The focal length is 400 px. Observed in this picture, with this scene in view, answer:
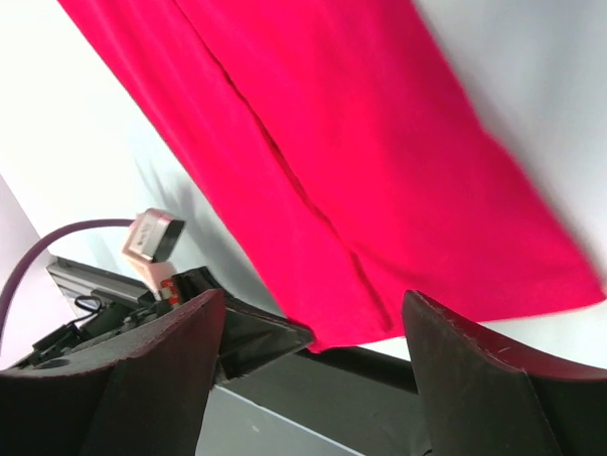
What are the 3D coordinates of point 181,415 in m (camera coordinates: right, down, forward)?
(-0.029, 0.044, 0.092)

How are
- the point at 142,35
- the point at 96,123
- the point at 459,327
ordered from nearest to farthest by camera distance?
the point at 459,327 → the point at 142,35 → the point at 96,123

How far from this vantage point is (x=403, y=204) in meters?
0.244

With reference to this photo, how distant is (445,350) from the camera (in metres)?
0.095

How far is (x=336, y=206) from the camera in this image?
0.274m

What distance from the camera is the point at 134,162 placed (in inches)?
15.92

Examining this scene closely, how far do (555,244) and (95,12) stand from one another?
35.7 centimetres

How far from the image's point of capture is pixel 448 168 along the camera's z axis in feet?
0.715

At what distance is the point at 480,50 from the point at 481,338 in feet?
0.501

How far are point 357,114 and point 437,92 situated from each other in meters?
0.048

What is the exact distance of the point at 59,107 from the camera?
437mm

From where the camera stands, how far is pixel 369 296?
0.972 feet

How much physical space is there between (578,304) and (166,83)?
0.314 metres

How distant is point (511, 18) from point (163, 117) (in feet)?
0.842

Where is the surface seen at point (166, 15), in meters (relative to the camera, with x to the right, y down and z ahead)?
(-0.093, -0.143, 0.271)

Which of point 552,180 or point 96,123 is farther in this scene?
point 96,123

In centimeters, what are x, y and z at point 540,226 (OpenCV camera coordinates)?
(12.3, 0.0, 20.4)

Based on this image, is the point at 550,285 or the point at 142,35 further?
the point at 142,35

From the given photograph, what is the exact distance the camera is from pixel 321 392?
0.412 meters

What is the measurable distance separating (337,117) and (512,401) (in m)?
0.204

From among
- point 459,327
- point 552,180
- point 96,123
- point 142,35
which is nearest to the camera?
point 459,327

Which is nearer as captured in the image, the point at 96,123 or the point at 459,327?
the point at 459,327

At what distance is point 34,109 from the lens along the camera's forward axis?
474 millimetres
